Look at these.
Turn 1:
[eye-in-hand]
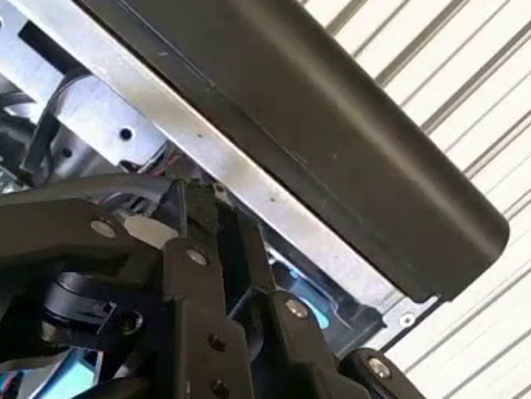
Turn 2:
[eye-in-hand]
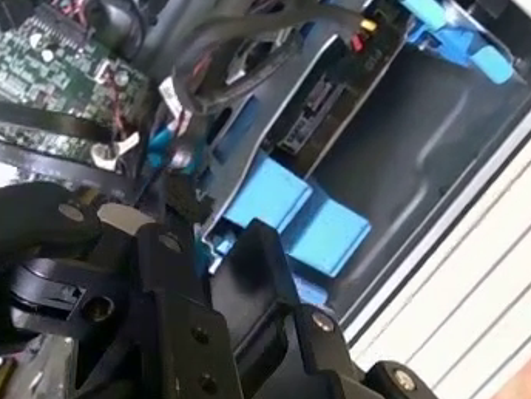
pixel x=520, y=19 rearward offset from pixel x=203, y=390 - 140 mm
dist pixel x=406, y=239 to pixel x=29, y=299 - 174 mm
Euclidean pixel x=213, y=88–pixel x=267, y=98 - 23 mm
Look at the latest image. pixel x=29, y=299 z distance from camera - 96 mm
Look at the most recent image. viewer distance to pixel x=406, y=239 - 243 mm
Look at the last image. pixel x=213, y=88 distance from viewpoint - 246 mm
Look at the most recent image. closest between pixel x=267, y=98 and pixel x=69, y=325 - pixel x=69, y=325
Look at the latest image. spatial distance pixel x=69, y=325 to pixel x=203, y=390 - 34 mm
